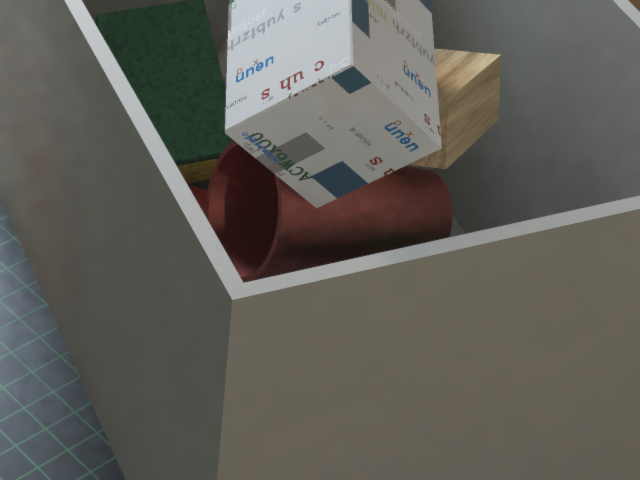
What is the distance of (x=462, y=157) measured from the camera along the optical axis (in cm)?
98.7

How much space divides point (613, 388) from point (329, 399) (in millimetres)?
153

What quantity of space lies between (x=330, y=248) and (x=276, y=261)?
0.029 meters

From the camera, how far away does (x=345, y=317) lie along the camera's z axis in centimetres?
65.4

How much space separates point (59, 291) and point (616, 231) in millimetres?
332

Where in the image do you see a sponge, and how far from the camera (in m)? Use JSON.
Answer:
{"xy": [174, 78], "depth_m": 0.913}

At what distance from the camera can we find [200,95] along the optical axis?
91.2cm

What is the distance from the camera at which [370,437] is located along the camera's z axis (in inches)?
27.98

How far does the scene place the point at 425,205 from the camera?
32.07 inches

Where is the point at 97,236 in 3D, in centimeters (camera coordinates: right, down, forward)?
(-10.5, -0.2, 79.1)

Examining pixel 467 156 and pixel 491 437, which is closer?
pixel 491 437

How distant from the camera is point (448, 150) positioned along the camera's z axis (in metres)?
0.808

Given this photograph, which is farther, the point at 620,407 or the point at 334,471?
the point at 620,407

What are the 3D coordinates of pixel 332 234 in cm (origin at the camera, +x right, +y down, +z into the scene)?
(0.6, -0.3, 77.9)

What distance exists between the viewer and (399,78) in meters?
0.729

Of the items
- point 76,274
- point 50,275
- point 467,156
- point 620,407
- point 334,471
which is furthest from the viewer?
point 467,156

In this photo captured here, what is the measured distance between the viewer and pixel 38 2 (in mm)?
807

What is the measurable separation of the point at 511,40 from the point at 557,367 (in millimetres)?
237
